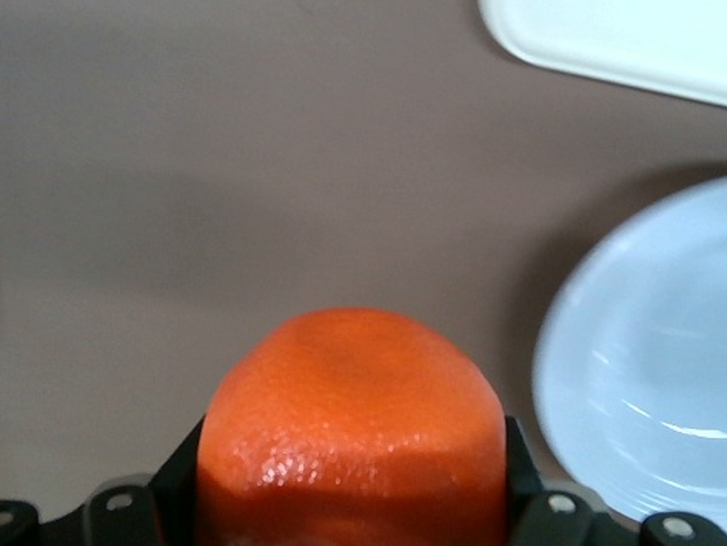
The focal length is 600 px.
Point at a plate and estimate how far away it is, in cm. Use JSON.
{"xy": [709, 366], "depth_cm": 34.1}
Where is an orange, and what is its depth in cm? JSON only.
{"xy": [353, 444], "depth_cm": 11.9}
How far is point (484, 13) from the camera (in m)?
0.286
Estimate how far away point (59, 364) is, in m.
0.384
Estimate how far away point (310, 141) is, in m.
0.318
